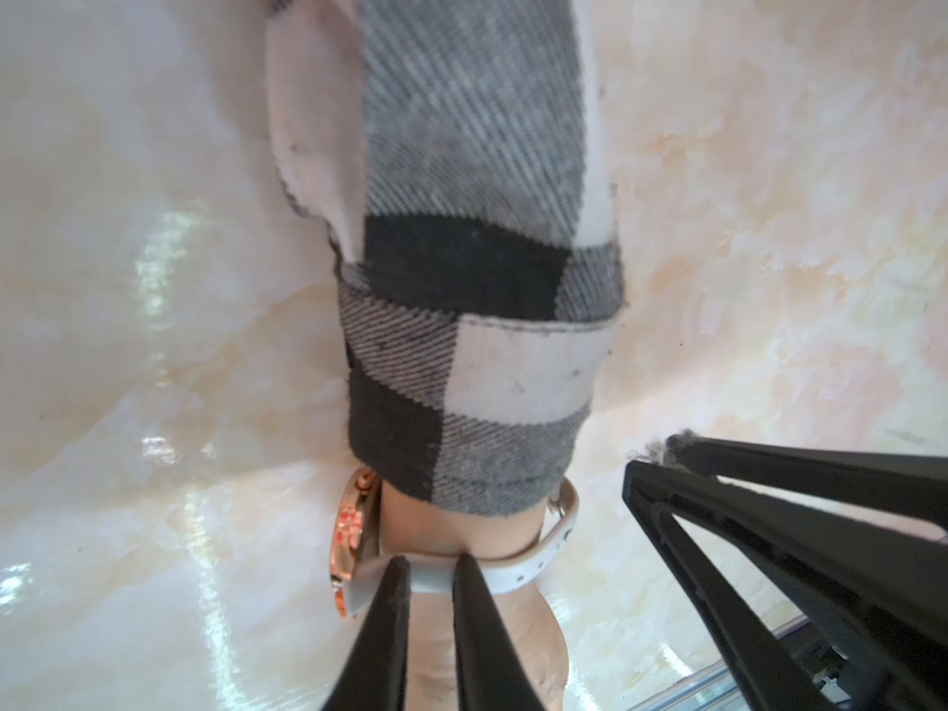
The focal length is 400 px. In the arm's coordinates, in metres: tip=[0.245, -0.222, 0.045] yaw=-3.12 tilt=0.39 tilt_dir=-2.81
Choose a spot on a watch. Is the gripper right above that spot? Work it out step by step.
Watch: pixel (360, 561)
Where the gripper would land: (437, 575)
Gap right in the picture ~ -0.016 m
Gap up in the picture ~ 0.000 m
Picture right, in the arm's axes = (cos(yaw), sin(yaw)) = (cos(-3.12), sin(-3.12)) = (-1.000, -0.022)
Picture up, in the arm's axes = (-sin(yaw), cos(yaw)) = (0.022, -1.000)
Move = gap right * picture right + gap up * picture up = -0.016 * (-1.000, -0.022) + 0.000 * (0.022, -1.000) = (0.016, 0.000) m
Target = tip + move = (0.245, -0.222) + (0.016, 0.000) = (0.261, -0.222) m
Length of the move = sqrt(0.016**2 + 0.000**2) = 0.016 m
Lined up (within 0.02 m)? 0.016 < 0.02, so yes
